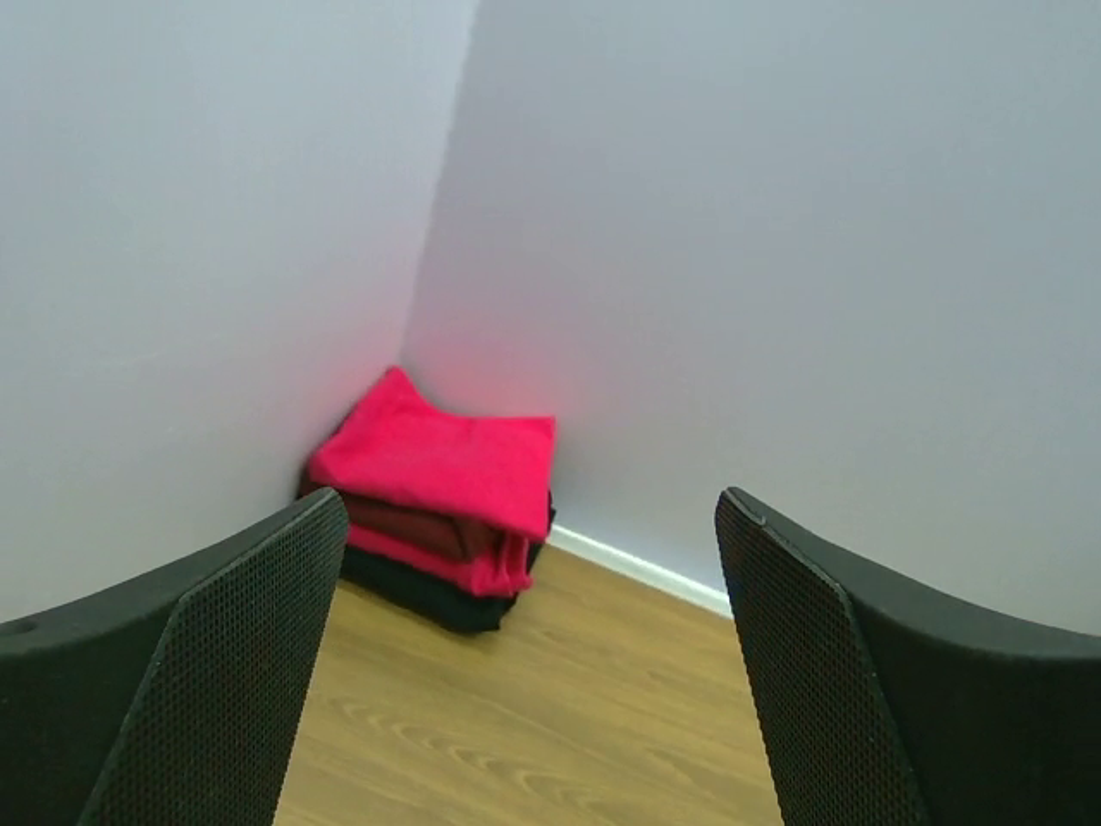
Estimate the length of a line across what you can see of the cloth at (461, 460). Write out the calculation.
Real size ≈ 21.9 cm
Edges: (346, 418), (546, 491)
Size in pixels = √((546 - 346)² + (491 - 418)²) = 213 px
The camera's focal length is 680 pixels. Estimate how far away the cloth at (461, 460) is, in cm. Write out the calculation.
Distance from the camera = focal length · real size / size in pixels = 680 · 21.9 / 213 = 69.9 cm
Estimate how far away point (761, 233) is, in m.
0.682
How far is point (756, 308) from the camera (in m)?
0.715
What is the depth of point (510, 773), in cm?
56.8
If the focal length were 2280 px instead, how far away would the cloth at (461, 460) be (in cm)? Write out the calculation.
Distance from the camera = focal length · real size / size in pixels = 2280 · 21.9 / 213 = 234.4 cm
